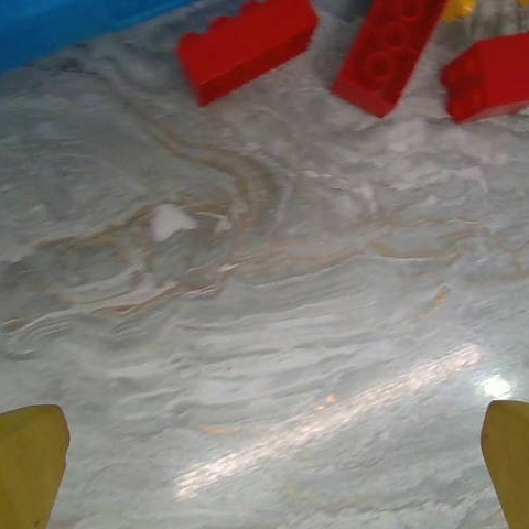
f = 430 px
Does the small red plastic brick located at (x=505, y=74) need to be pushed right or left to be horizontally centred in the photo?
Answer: Left
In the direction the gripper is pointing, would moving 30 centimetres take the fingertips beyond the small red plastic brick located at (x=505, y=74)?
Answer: Yes
